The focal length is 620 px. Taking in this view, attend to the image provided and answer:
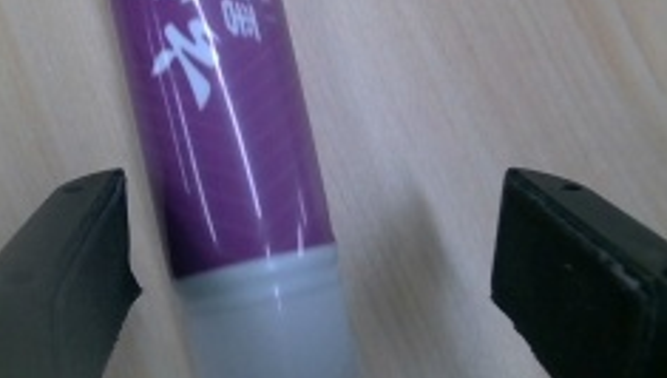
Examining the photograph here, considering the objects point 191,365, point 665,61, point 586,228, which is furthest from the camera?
point 665,61

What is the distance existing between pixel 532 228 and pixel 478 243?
1.74 inches

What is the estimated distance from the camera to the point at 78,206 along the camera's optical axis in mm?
79

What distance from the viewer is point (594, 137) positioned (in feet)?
0.464

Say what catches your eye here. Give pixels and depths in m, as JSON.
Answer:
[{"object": "tube", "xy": [225, 89], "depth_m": 0.095}]

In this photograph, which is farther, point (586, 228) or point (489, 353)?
point (489, 353)

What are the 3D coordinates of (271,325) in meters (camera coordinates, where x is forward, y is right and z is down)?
(0.096, -0.010, 0.021)

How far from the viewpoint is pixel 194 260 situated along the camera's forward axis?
0.096m

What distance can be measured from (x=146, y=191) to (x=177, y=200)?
31mm

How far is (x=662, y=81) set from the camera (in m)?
0.145

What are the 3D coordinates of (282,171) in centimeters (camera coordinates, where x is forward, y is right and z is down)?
(9.7, -0.8, -0.3)

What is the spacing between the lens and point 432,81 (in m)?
0.137

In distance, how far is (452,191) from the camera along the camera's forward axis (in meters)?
0.136

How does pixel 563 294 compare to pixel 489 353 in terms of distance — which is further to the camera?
pixel 489 353

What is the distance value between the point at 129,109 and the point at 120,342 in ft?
0.157

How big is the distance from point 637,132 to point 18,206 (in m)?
0.132

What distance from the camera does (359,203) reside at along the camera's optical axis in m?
0.132

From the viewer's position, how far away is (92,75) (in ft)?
0.402
